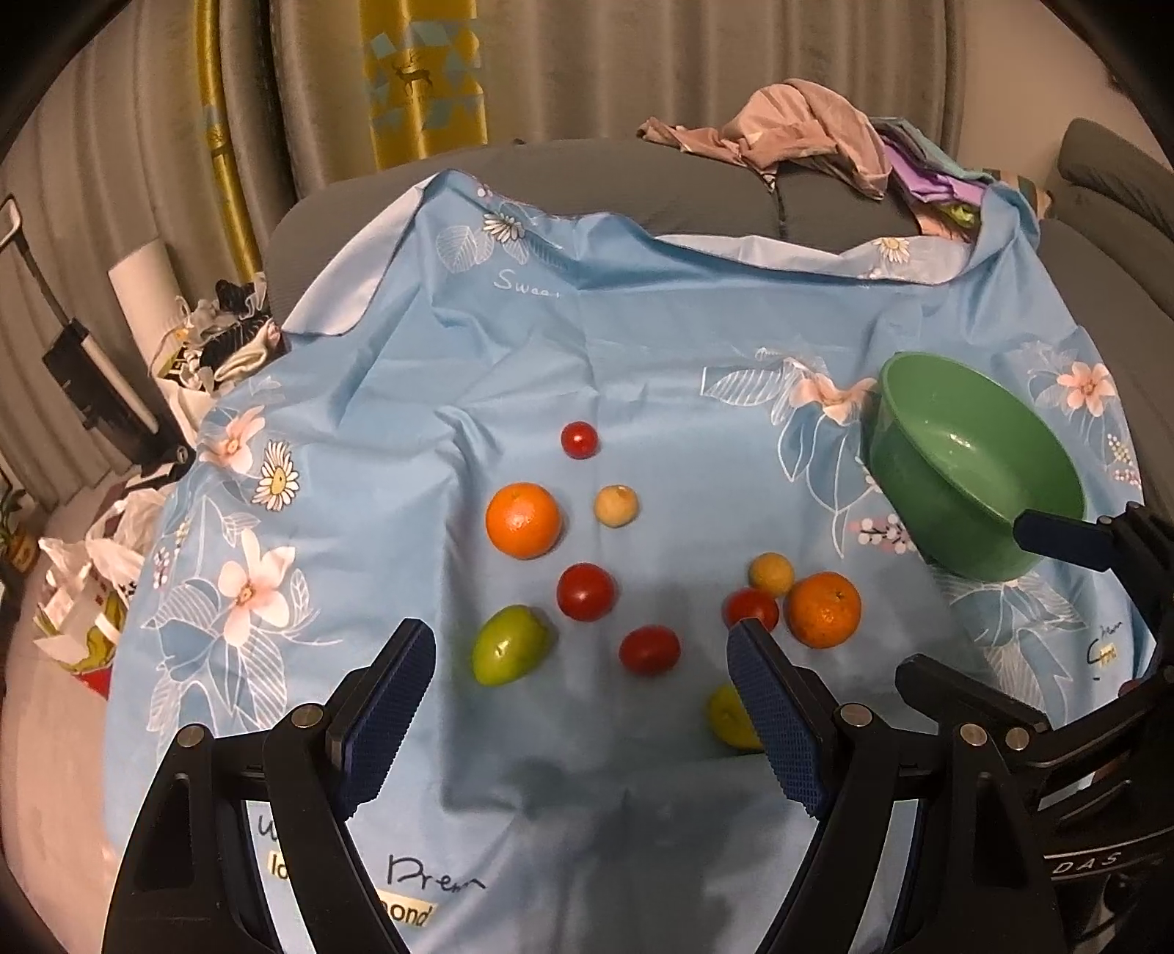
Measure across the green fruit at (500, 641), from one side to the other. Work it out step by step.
Physical span ≈ 3.3 cm
Edge pixels: (484, 623), (529, 672)
Apparent span = sqrt((529 - 484)^2 + (672 - 623)^2) = 67 px
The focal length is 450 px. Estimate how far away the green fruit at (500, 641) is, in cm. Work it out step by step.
Depth = focal length * physical span / apparent span = 450 * 3.3 / 67 = 22.2 cm
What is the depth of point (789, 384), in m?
0.342
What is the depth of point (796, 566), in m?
0.257
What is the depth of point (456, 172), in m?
0.438
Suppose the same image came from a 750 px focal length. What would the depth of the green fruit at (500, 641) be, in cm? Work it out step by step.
Depth = focal length * physical span / apparent span = 750 * 3.3 / 67 = 36.9 cm
